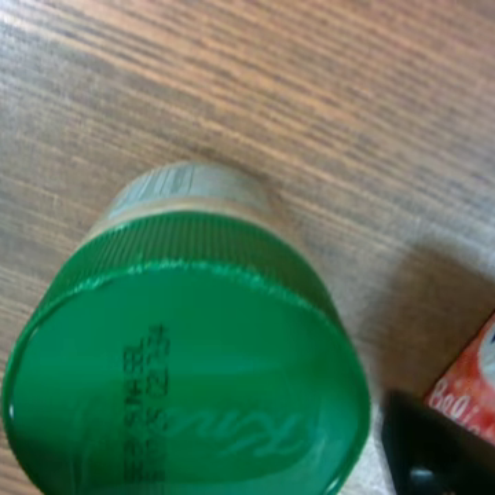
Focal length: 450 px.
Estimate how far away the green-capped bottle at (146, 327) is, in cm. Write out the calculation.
Physical span ~ 5.6 cm
Endpoints: (24, 327), (343, 327)
Span in the image = 343 - 24 = 319 px
Depth = focal length * physical span / span in the image = 450 * 5.6 / 319 = 7.9 cm
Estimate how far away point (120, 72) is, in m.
0.14
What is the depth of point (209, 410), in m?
0.08
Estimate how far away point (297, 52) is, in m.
0.13
